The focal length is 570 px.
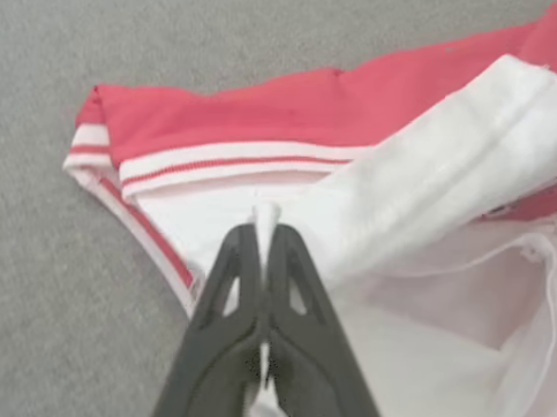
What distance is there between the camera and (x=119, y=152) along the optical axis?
0.648 ft

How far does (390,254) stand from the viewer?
147 millimetres

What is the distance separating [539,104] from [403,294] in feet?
0.236

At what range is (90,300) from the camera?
18.6cm

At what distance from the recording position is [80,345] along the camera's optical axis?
0.587ft

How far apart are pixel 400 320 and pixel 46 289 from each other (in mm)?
117

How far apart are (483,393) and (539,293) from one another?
44 mm

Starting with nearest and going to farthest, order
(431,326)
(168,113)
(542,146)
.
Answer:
(542,146) → (431,326) → (168,113)

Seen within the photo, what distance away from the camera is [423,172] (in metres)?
0.154

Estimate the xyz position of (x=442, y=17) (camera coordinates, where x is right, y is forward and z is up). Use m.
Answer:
(0.083, 0.285, 0.097)

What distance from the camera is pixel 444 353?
178 millimetres

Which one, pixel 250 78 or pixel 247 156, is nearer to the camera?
pixel 247 156

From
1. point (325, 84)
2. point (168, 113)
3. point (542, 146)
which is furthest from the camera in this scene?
point (325, 84)

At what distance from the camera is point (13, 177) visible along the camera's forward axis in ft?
0.681

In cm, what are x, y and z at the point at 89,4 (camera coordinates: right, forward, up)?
(-9.2, 26.7, 9.9)

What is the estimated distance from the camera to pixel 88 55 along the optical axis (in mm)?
247

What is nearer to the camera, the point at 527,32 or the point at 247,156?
the point at 247,156

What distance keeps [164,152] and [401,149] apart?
0.084m

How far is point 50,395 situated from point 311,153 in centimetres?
11.7

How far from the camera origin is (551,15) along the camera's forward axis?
0.888ft

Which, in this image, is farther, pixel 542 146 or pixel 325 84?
pixel 325 84

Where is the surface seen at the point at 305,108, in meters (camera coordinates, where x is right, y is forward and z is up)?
(0.011, 0.224, 0.040)

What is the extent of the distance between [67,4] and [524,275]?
23.4 cm
